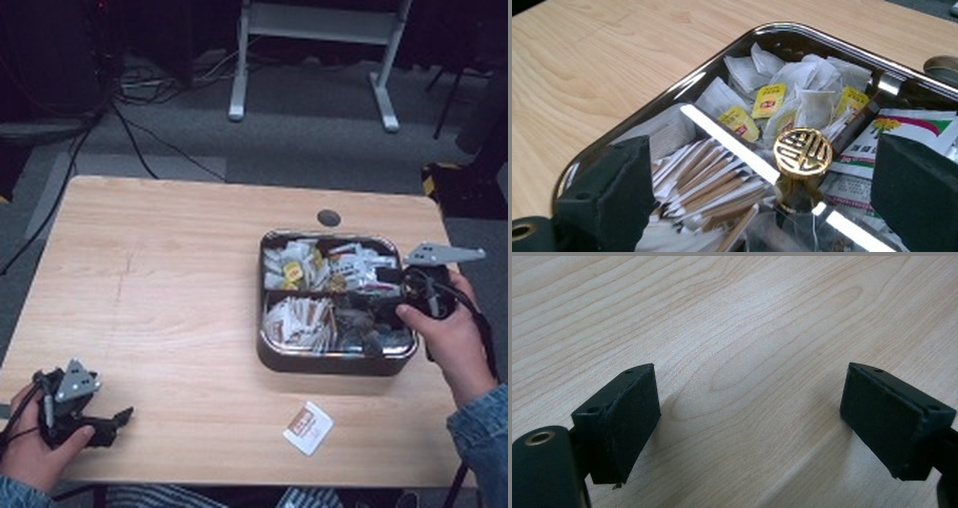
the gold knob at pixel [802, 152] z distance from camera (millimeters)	179
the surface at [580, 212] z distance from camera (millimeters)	64
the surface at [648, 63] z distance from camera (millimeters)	382
